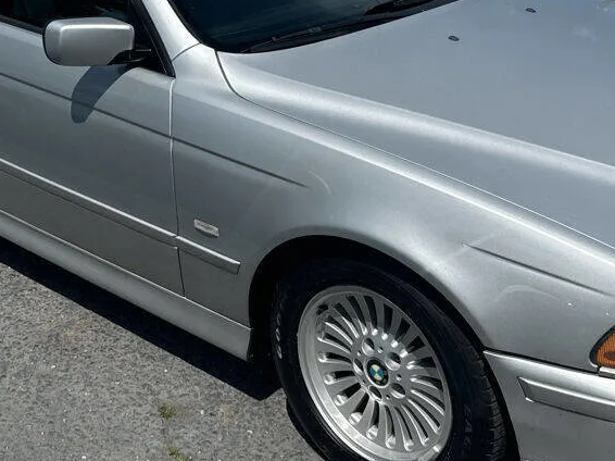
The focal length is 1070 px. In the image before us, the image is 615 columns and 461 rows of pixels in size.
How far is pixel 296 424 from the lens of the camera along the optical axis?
3.18 m

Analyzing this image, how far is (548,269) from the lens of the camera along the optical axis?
7.68 feet

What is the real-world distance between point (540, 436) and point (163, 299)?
128 centimetres

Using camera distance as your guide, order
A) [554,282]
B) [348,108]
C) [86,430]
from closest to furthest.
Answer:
[554,282] → [348,108] → [86,430]

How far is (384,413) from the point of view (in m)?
2.86

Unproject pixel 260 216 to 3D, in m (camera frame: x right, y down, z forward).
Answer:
(-0.12, -0.04, 2.81)

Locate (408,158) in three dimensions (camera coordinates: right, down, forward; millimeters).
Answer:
(244, -176, 2593)

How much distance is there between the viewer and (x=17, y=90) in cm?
344

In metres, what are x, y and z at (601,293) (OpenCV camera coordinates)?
(0.62, 0.13, 2.29)

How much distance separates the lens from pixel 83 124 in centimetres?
324

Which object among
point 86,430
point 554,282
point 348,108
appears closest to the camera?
point 554,282

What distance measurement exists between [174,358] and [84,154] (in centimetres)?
77

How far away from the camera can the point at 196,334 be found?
3.24m

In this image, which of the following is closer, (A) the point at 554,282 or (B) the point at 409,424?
(A) the point at 554,282

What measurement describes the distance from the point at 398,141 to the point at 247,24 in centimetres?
73

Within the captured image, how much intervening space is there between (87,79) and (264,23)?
1.85 ft

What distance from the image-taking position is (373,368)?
279cm

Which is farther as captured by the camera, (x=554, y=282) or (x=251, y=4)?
(x=251, y=4)

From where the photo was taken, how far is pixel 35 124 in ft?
11.2

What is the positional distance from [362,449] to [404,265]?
2.06ft

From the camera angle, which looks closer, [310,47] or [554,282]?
[554,282]

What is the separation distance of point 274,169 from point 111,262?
868 mm

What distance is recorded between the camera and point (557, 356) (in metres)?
2.36
